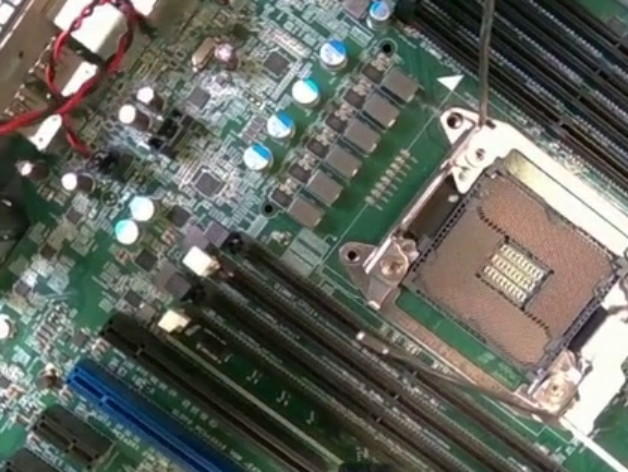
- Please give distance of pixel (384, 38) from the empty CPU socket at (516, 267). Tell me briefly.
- I get 3.5in.
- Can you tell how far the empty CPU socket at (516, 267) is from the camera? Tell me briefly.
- It's 7.9in away.
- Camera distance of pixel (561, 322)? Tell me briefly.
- I'd estimate 7.9in.
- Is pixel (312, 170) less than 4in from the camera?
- no
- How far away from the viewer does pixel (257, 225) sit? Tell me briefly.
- 8.0in.
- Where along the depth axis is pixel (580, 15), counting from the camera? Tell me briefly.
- 7.6in from the camera.
